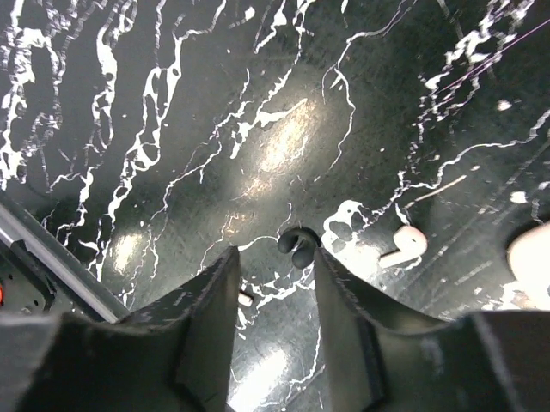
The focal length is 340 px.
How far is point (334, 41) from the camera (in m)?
0.194
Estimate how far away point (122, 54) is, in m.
0.248
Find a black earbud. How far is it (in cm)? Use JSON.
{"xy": [302, 236], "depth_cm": 22.2}
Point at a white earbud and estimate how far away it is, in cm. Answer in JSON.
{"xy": [411, 242], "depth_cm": 18.9}
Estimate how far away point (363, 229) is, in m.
0.210
